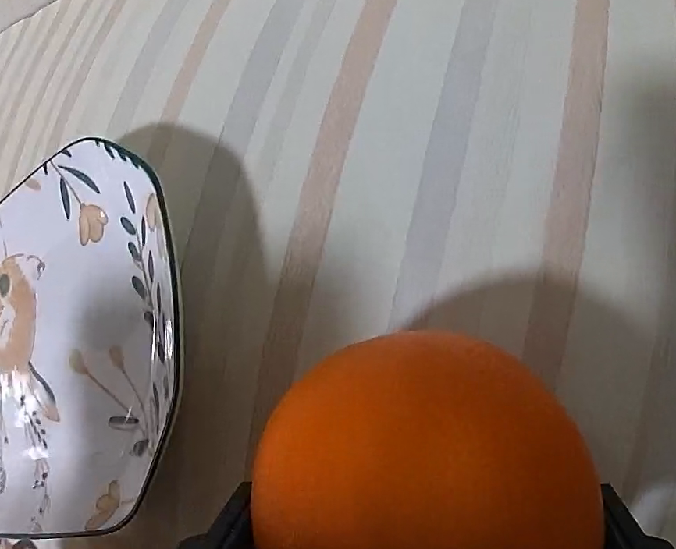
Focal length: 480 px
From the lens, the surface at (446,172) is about 150 millimeters away.
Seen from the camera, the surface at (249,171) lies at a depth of 178 millimeters.
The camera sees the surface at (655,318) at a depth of 119 millimeters.
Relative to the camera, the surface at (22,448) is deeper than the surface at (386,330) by 51 millimeters.
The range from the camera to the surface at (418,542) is 69 millimeters.
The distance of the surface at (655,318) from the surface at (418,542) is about 100 millimeters.
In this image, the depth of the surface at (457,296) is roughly 141 millimeters.
